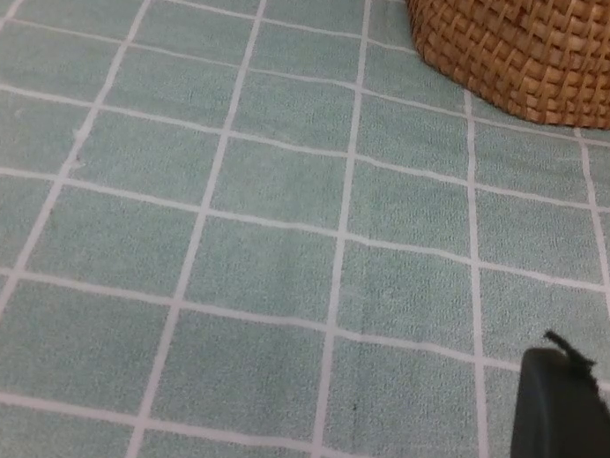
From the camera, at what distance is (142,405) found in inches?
8.26

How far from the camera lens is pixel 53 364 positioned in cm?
21.4

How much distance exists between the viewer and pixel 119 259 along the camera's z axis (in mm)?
241

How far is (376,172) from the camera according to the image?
0.290 meters

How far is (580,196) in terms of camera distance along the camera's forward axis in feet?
0.992

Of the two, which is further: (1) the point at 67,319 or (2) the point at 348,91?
(2) the point at 348,91

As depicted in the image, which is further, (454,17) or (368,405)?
(454,17)

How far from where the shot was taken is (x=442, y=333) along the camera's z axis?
24.5 cm

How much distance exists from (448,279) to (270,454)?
8.8cm

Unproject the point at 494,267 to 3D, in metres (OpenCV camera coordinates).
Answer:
(0.064, 0.013, 0.268)

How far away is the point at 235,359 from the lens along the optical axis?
0.225 meters

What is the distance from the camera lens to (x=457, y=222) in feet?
0.917

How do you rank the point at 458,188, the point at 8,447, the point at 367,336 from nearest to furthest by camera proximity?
the point at 8,447
the point at 367,336
the point at 458,188

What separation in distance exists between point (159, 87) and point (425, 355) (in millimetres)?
142

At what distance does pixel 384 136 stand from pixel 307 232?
6.4cm

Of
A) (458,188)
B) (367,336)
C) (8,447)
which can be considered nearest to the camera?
(8,447)

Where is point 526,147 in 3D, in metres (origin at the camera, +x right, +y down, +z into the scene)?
(0.089, -0.033, 0.317)

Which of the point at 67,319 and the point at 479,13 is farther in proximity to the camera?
the point at 479,13

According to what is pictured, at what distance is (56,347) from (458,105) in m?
0.190

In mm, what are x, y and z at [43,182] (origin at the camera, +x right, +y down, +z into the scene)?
(-84, -15, 256)

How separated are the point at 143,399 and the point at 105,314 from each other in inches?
1.16

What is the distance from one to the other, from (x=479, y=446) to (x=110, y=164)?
0.482ft

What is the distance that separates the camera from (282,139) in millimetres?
292
